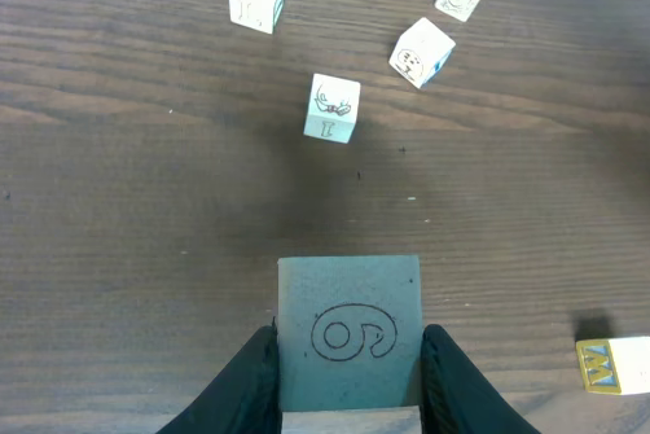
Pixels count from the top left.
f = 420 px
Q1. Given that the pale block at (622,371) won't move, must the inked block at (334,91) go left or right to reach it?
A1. right

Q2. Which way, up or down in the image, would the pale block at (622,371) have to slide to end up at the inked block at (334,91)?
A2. up

